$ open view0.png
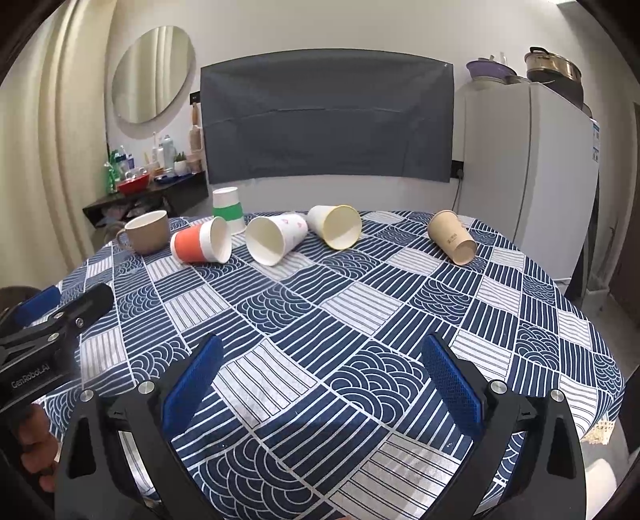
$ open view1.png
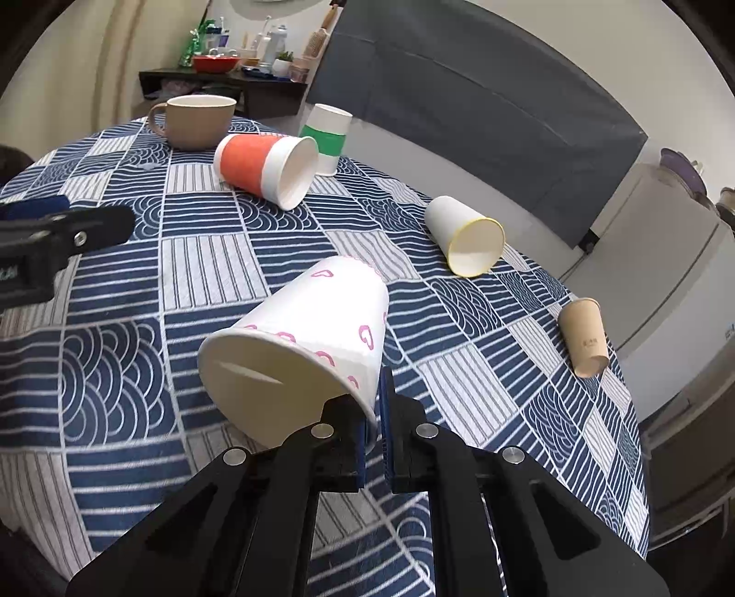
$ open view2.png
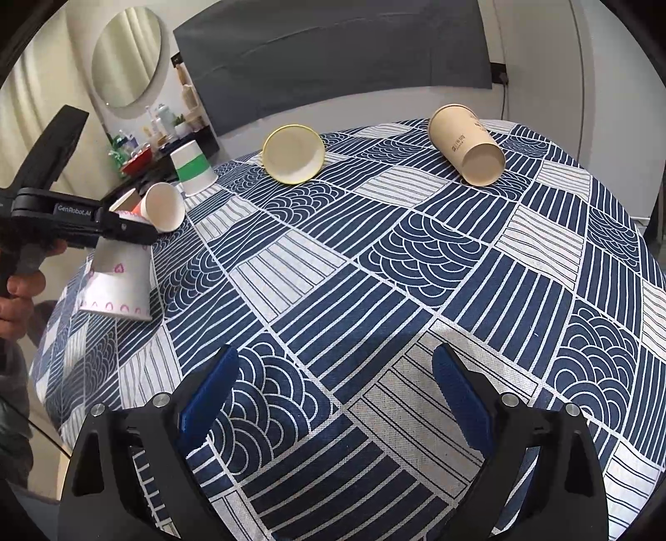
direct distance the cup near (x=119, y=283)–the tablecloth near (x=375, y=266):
20 cm
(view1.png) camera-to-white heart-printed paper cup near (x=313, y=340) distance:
8 cm
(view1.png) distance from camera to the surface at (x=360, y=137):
88 cm
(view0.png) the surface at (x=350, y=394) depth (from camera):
18 cm
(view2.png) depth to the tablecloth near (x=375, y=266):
18 cm
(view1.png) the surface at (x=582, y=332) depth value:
27 cm
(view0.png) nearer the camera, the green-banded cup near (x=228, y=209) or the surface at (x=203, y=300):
The surface at (x=203, y=300)
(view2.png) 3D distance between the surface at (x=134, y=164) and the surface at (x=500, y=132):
123 cm
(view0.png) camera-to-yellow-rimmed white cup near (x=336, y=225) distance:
40 cm
